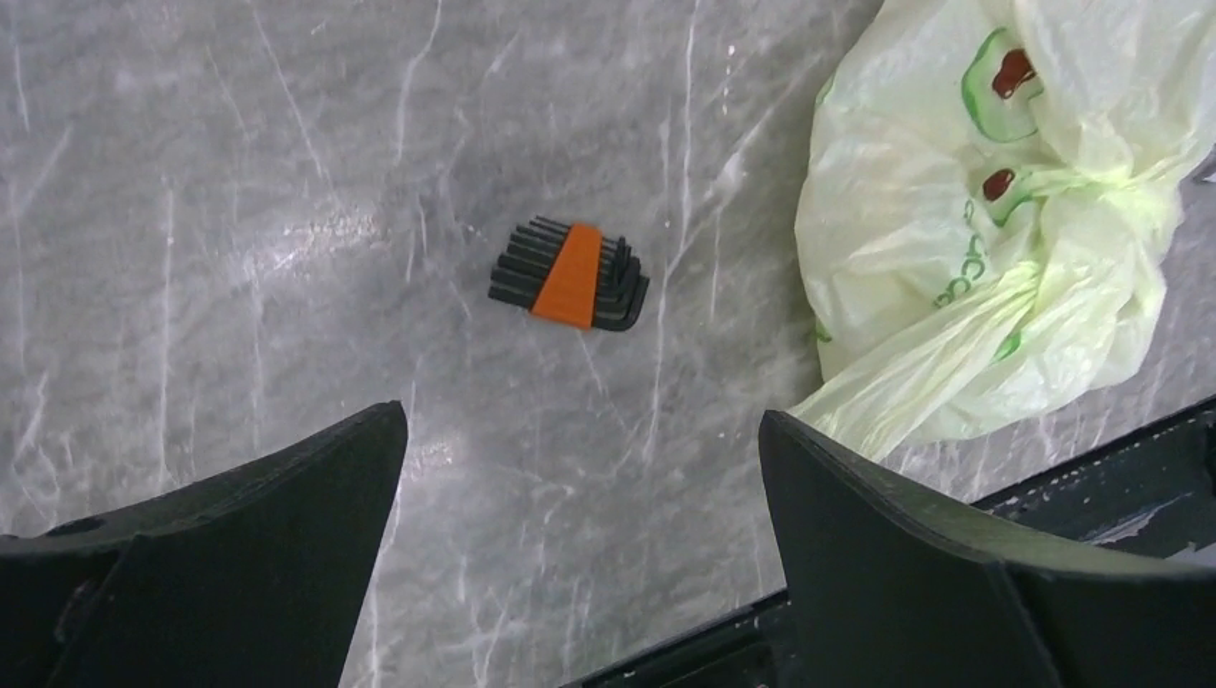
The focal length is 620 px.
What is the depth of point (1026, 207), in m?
0.259
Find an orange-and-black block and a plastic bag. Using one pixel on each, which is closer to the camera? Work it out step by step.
Orange-and-black block: pixel (568, 275), depth ~ 30.8 cm
Plastic bag: pixel (1015, 132), depth ~ 27.3 cm
Comparison: 27.3 < 30.8
Closer: plastic bag
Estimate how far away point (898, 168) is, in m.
0.263
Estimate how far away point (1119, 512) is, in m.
0.478
